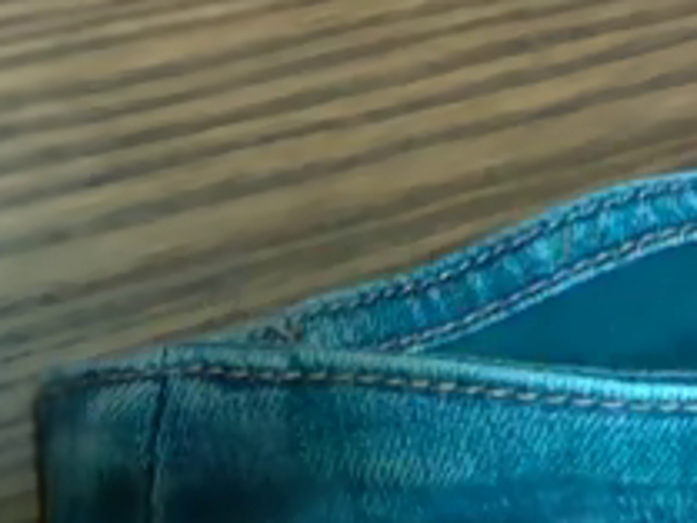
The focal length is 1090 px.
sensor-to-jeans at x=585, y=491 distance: 105 millimeters
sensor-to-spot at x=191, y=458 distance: 102 millimeters
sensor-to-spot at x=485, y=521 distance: 102 millimeters
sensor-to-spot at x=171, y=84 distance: 145 millimeters
